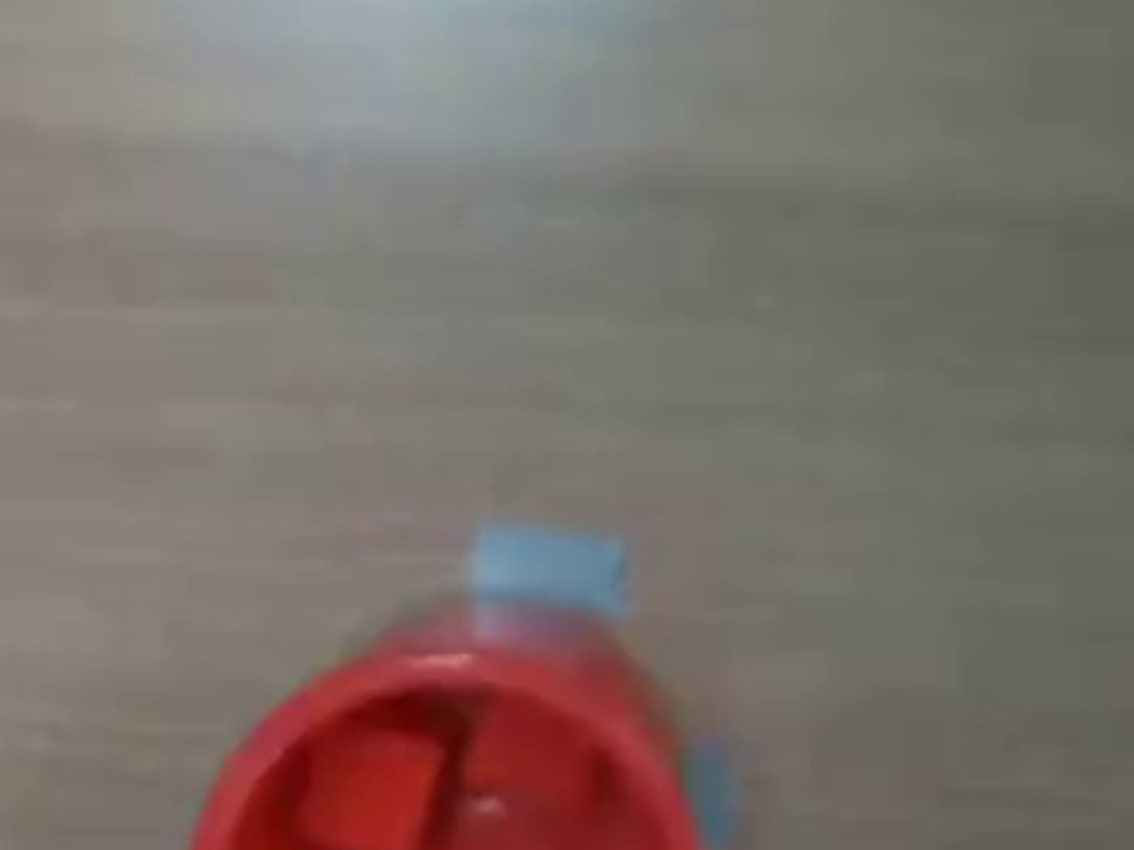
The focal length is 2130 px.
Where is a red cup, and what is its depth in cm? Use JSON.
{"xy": [418, 844], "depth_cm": 45.4}
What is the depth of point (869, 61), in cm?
46.9
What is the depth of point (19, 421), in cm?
46.3
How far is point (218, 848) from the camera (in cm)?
39.5
